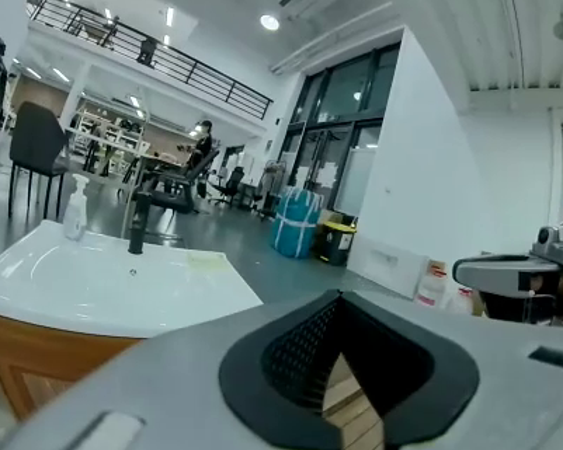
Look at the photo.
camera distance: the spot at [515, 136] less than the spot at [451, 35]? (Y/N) N.
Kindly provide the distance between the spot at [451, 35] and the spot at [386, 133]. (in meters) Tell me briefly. 1.77 metres
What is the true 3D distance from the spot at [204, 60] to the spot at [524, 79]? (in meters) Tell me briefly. Estimated: 7.49 metres.
